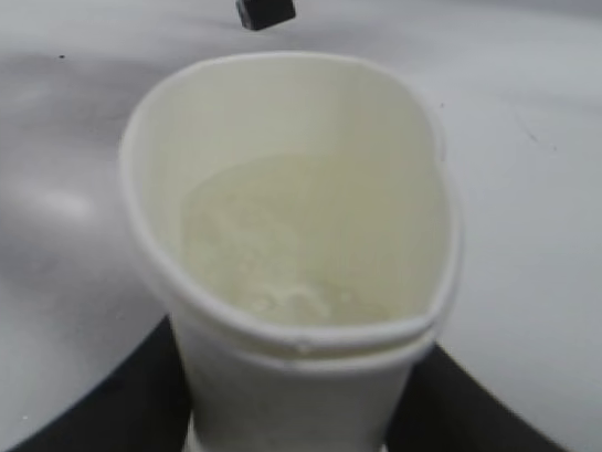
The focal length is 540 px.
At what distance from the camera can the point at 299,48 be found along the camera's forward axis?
1.029ft

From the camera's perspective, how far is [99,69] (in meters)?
0.30

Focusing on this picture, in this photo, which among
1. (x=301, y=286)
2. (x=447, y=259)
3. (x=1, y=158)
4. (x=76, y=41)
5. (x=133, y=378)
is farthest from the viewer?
(x=76, y=41)

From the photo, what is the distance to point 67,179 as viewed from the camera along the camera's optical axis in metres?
0.23

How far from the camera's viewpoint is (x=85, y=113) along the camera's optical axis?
268 millimetres

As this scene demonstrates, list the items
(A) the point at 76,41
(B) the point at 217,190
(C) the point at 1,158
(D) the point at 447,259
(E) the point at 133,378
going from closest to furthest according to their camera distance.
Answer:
(E) the point at 133,378 → (B) the point at 217,190 → (D) the point at 447,259 → (C) the point at 1,158 → (A) the point at 76,41

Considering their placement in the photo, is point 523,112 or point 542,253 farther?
point 523,112

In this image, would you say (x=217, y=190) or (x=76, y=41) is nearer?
(x=217, y=190)

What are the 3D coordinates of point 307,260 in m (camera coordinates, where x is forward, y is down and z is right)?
(0.156, 0.010, 0.002)

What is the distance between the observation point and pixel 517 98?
0.28 m

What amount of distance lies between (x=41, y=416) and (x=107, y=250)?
64 millimetres

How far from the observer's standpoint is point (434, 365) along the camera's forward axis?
0.318 feet

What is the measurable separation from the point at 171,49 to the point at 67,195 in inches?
4.96

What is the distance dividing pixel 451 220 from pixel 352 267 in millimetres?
69

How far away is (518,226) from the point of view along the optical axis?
215 millimetres

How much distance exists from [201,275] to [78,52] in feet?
0.75

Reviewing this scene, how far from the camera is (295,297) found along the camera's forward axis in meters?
0.16

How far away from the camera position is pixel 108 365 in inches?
6.85

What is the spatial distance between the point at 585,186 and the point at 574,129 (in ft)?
0.13

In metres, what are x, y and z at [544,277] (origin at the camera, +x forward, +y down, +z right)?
(0.198, 0.018, 0.086)

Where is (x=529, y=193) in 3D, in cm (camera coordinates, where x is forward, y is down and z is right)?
(22.7, -1.3, 9.4)

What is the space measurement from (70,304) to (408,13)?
267 mm

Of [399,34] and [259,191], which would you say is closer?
[259,191]
